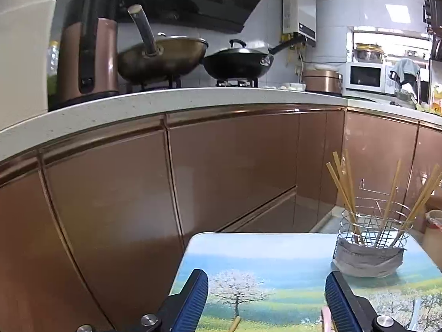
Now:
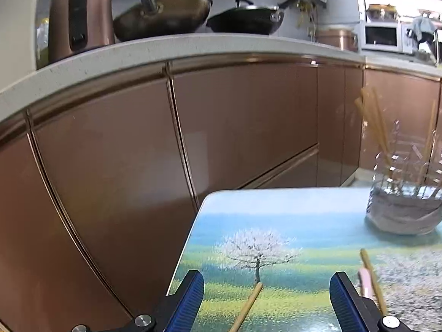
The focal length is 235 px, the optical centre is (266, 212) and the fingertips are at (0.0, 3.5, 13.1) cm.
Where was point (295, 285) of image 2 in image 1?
[267, 319]
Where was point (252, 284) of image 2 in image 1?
[232, 317]
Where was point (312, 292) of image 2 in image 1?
[281, 325]
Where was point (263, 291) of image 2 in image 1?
[241, 323]
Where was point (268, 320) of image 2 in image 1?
out of view
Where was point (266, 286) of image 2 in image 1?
[244, 319]
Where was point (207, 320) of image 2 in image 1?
out of view
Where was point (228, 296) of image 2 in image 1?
[212, 326]
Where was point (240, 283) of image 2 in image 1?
[222, 316]
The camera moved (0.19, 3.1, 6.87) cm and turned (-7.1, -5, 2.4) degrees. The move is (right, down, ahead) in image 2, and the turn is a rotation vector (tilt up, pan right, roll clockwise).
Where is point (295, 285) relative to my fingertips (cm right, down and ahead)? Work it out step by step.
In image 1: (267, 319)
Lens distortion: small
With the camera's turn undone = (267, 319) rotated by (7.1, 5, -2.4) degrees = (291, 285)
Disparity in x = 291 − 295 = -4 px, too small to triangulate
Estimated depth ≈ 30.6 cm
Right of the camera ≈ 3.9 cm
Down from the camera ≈ 9.9 cm
Offset = (right, down, depth) − fingertips = (3.9, 9.9, 30.6) − (0.0, 3.5, 13.1) = (3.9, 6.4, 17.5) cm
Would the fingertips close on that exact spot? no
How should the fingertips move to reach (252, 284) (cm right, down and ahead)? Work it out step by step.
In image 1: (232, 317)
Lens distortion: too large to triangulate
Estimated depth ≈ 31.3 cm
Right of the camera ≈ -1.9 cm
Down from the camera ≈ 9.9 cm
Offset = (right, down, depth) − fingertips = (-1.9, 9.9, 31.3) − (0.0, 3.5, 13.1) = (-1.9, 6.4, 18.2) cm
Would the fingertips close on that exact spot? no
